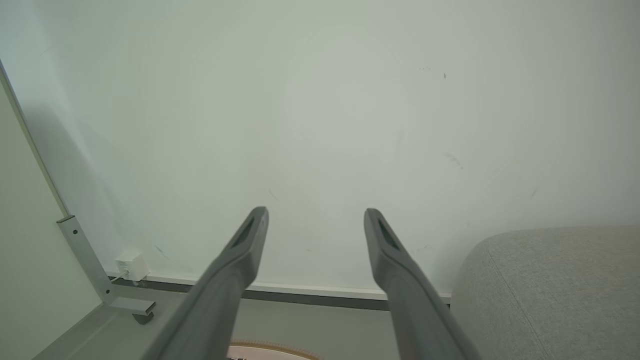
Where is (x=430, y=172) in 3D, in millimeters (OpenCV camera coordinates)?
(240, -59, 512)

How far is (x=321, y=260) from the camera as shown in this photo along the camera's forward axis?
2.230 ft

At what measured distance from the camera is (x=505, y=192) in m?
0.49

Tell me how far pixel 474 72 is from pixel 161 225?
0.92 metres

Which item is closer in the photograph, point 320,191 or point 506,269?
point 506,269

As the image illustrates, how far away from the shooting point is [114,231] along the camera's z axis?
85.4cm

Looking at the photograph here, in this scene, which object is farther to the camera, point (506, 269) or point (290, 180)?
point (290, 180)

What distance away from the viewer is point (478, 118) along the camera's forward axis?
0.45m

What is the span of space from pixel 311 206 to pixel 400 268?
541 mm

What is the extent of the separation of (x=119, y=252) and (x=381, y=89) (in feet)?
3.46

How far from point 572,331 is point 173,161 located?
2.703ft

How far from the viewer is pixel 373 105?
48.7 cm

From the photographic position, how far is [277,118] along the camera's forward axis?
21.52 inches

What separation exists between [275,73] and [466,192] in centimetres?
47.9

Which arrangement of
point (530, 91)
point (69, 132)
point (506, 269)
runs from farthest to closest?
point (69, 132)
point (530, 91)
point (506, 269)

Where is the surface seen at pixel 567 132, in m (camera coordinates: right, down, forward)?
(0.462, -0.125, 0.420)

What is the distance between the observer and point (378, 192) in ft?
1.83

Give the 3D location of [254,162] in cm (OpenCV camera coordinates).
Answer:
(-15.8, -9.4, 60.5)

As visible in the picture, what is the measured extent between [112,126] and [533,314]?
98.5 centimetres

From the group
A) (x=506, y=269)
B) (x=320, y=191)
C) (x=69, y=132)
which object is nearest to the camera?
(x=506, y=269)

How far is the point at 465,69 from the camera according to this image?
424 millimetres

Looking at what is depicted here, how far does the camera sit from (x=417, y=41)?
1.397ft
